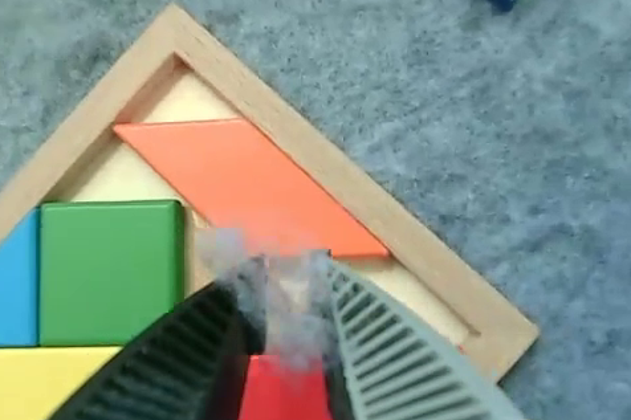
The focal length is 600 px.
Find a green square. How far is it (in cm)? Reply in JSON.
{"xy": [110, 261], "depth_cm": 14.7}
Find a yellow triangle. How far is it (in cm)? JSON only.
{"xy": [7, 390], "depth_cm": 14.7}
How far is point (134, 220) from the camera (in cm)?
14.8
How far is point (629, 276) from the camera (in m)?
0.143
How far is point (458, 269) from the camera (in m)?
0.140
